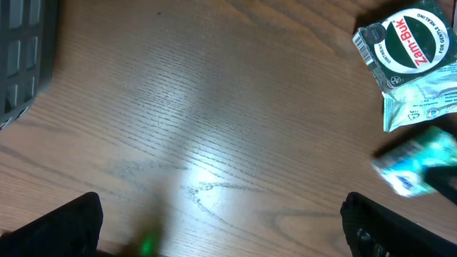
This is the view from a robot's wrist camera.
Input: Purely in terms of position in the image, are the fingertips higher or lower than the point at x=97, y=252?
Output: The fingertips are higher in the image.
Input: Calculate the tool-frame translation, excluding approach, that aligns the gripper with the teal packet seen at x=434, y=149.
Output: Move 0.227 m to the right and 0.070 m down.
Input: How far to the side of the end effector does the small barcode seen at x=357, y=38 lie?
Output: Approximately 0.130 m to the right.
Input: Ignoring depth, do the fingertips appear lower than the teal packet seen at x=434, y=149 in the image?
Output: Yes.
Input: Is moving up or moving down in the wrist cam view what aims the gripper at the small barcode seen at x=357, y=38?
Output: It's up.
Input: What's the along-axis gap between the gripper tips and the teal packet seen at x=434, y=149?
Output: 0.148 m.
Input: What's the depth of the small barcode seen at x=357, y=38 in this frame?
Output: About 0.230 m.
